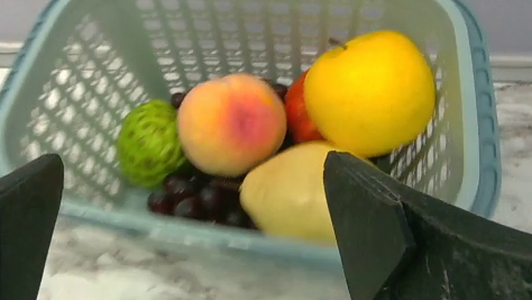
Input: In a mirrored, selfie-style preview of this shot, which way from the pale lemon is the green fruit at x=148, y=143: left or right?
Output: right
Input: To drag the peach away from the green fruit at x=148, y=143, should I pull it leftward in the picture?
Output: no
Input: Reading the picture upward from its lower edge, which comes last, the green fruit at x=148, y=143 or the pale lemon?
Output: the green fruit
